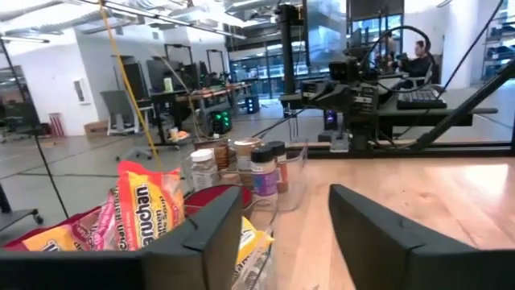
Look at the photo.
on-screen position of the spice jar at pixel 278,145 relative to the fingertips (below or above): Above.
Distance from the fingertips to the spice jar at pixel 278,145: 0.429 m.
